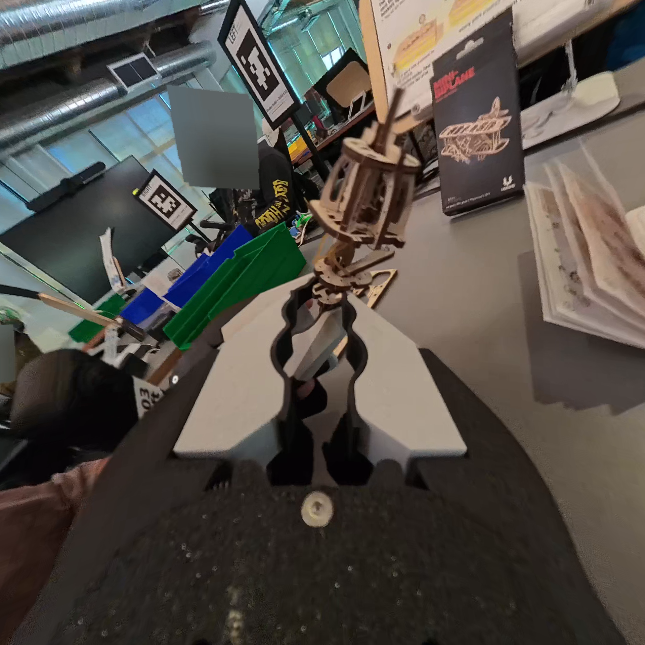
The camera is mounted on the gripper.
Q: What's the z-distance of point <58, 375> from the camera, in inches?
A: Around 5.1 in.
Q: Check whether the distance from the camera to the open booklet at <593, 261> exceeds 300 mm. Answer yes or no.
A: No
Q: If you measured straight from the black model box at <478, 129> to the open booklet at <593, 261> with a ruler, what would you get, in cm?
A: Estimated: 29.8 cm.
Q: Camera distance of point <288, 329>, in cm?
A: Roughly 10.4 cm.
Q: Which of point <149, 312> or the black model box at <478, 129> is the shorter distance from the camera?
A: Pretty sure it's the black model box at <478, 129>.
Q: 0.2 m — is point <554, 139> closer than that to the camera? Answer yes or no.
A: No
